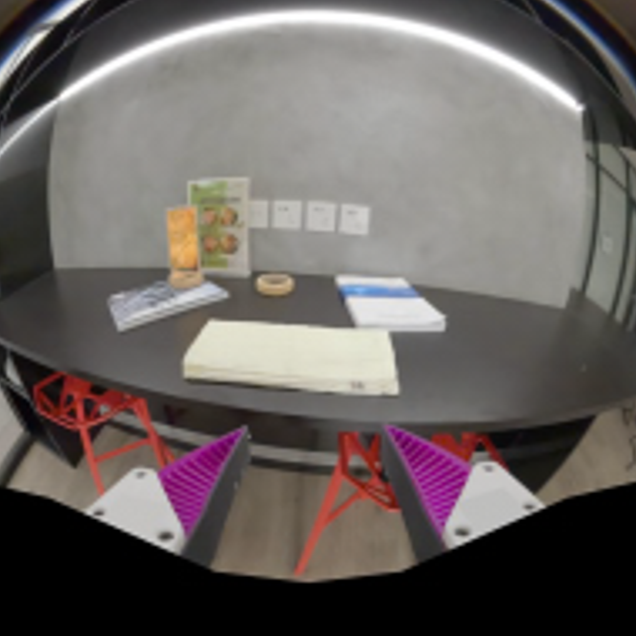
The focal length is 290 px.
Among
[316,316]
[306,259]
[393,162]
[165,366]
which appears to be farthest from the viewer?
[306,259]

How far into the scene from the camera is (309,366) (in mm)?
460

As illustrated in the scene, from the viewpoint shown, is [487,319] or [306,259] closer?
[487,319]

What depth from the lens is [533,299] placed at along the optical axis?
0.898 meters

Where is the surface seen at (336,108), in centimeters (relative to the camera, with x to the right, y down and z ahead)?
(6.0, -61.9, 70.3)

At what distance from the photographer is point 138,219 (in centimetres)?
86.8

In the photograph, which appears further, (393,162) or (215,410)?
(393,162)

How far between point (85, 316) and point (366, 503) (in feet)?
4.348

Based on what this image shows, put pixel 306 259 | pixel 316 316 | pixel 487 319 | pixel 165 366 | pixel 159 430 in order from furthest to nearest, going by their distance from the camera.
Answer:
pixel 159 430, pixel 306 259, pixel 487 319, pixel 316 316, pixel 165 366

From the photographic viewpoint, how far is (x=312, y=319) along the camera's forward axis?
2.149 feet

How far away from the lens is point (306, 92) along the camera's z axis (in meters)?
0.683

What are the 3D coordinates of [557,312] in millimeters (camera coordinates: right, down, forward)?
(914, -18, 826)

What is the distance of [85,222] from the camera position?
34.30 inches

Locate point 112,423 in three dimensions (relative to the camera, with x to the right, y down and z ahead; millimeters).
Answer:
(-1271, 659, 1391)

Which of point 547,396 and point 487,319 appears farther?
point 487,319

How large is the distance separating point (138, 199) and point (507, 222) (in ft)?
4.212

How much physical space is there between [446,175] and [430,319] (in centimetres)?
48.4

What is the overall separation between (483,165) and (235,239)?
829 mm

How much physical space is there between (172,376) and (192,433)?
1094 mm

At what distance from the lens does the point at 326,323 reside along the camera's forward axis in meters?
0.643

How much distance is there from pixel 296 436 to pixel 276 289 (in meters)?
0.855

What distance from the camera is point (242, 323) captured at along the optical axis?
1.917ft

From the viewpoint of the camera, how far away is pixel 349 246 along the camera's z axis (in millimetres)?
882
